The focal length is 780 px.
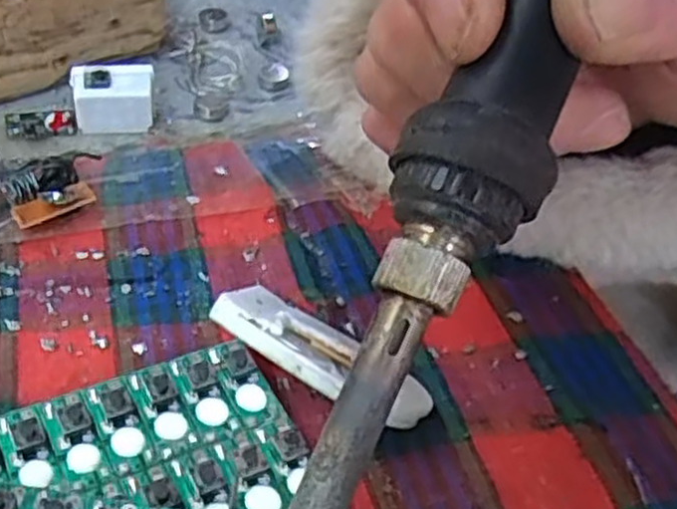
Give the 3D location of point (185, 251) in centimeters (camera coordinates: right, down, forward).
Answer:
(-4.2, -0.1, 21.0)

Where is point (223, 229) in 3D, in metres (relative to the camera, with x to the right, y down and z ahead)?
(-0.033, -0.007, 0.220)

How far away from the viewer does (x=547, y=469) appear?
0.604 feet

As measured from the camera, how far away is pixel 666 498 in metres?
0.182

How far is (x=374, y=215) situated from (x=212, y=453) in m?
0.101

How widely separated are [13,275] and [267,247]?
0.069m

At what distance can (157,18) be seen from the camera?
0.267 metres

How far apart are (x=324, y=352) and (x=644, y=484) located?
7.3 centimetres

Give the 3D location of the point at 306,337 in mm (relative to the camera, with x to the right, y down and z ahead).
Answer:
(-8, 19, 184)

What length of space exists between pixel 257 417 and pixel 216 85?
0.148 meters

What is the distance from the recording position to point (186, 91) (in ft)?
0.883

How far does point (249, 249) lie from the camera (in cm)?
21.6

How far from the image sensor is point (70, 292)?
0.193m

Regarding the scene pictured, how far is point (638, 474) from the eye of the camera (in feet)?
0.607

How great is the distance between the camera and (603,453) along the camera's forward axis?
7.41 inches

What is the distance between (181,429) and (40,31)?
150 mm

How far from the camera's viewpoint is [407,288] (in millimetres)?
121
